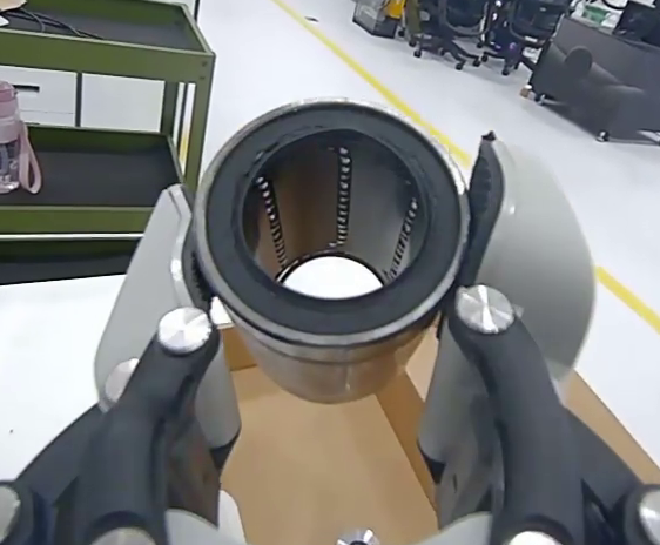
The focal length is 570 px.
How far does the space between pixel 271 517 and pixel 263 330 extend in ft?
1.53

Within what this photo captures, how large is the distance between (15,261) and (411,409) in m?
1.11

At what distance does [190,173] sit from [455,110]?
8.752 ft

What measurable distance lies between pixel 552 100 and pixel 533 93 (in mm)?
153

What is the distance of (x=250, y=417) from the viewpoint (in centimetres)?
59.1

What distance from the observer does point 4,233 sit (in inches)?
39.34

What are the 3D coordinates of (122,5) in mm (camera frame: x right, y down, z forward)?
(-436, -547, 1101)

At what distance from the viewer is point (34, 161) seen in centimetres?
112.1

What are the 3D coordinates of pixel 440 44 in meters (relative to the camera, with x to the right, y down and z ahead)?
(0.889, -1.879, 4.394)

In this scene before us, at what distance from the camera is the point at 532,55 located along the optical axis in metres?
4.67

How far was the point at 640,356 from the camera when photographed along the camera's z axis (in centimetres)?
180.9

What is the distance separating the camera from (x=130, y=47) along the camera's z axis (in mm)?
859

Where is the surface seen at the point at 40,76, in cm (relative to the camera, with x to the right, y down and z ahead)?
(-96.7, -64.1, 180.2)

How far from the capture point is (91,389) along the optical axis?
1.934 feet

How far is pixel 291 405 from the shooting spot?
61.1cm

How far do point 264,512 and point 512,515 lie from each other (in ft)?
1.62

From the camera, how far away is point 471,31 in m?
4.34

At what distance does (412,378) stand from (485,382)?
1.704 ft
